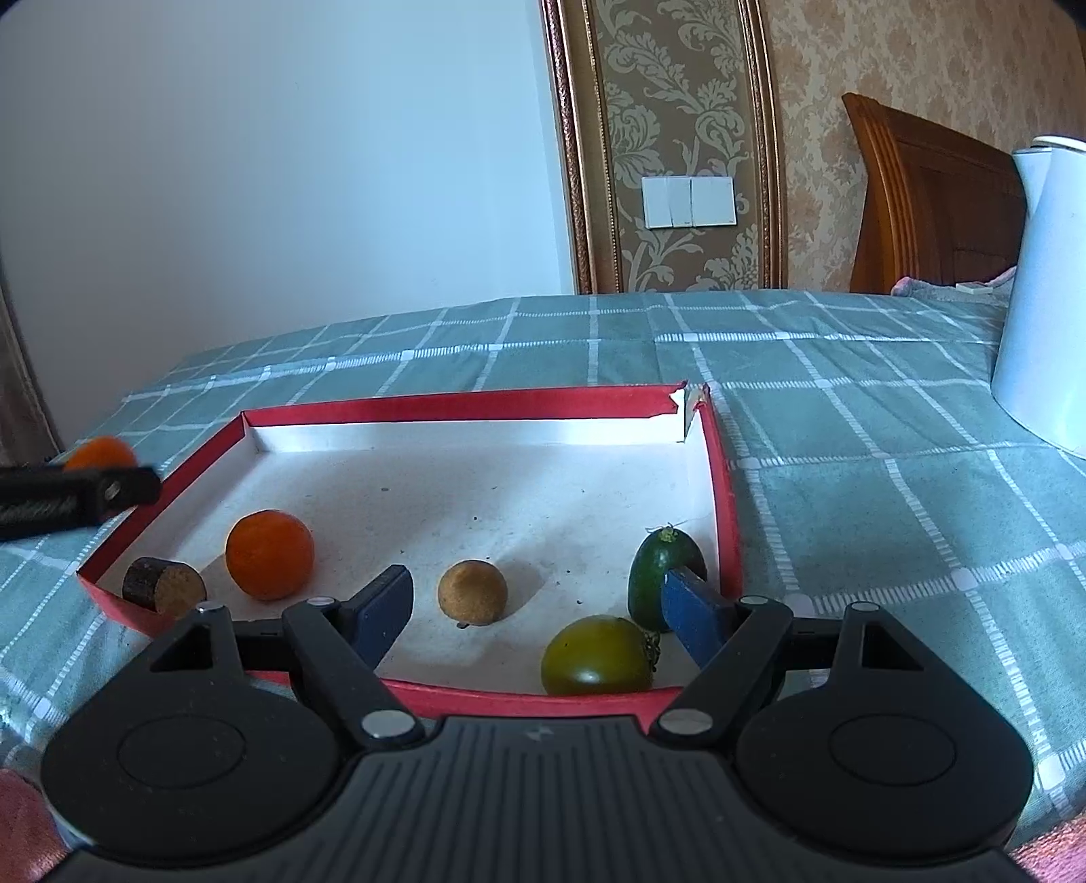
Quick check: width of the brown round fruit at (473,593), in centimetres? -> 2.7
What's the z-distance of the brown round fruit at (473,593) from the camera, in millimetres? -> 185
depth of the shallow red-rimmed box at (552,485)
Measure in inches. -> 10.6
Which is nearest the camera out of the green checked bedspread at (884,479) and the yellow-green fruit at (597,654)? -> yellow-green fruit
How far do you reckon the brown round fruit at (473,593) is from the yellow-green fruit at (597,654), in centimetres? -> 6.0
